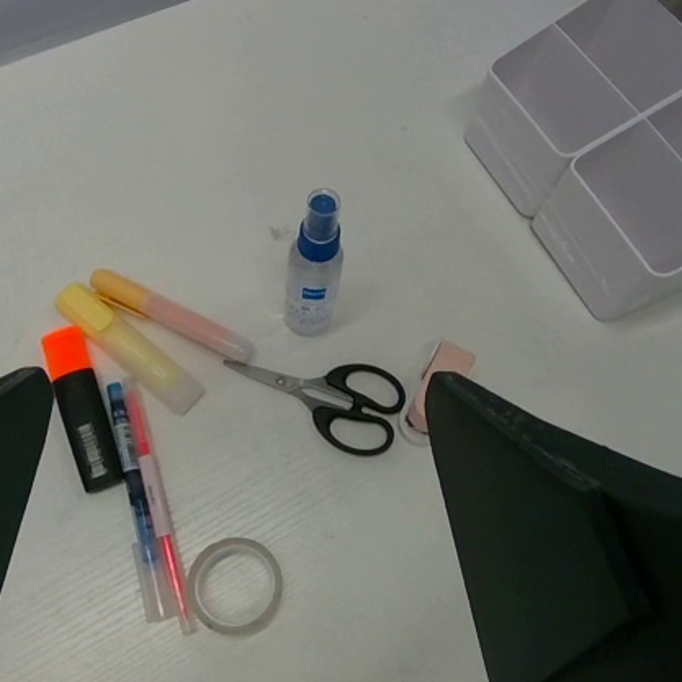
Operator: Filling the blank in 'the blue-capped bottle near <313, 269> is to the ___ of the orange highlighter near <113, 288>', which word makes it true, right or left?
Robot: Right.
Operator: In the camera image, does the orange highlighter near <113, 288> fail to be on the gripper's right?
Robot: Yes.
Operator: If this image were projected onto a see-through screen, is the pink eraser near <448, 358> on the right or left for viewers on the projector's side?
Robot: Right.
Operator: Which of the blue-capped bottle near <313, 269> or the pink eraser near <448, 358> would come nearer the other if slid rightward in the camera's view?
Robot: The blue-capped bottle.
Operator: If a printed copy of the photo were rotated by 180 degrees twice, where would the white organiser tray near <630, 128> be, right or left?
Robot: Right.
